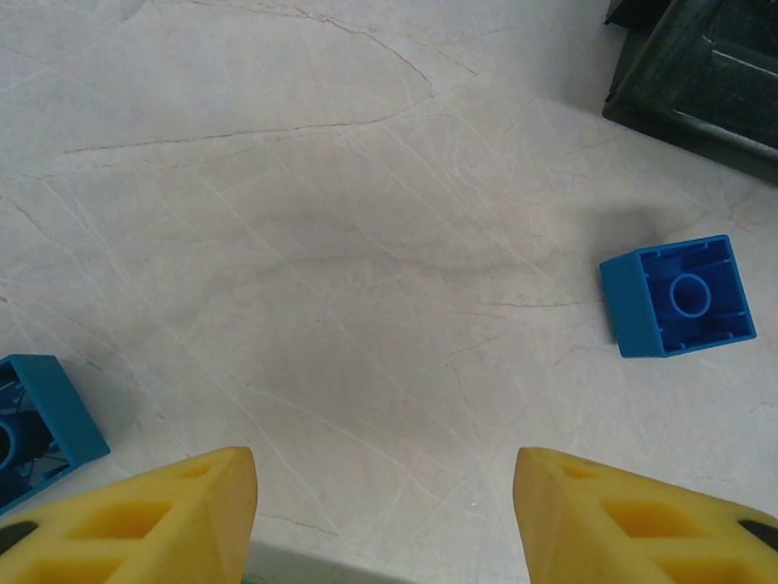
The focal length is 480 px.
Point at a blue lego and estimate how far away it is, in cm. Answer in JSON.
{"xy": [674, 295], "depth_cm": 14.7}
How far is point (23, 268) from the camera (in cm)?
13.8
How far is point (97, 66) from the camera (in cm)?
14.9
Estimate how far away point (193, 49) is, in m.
0.154
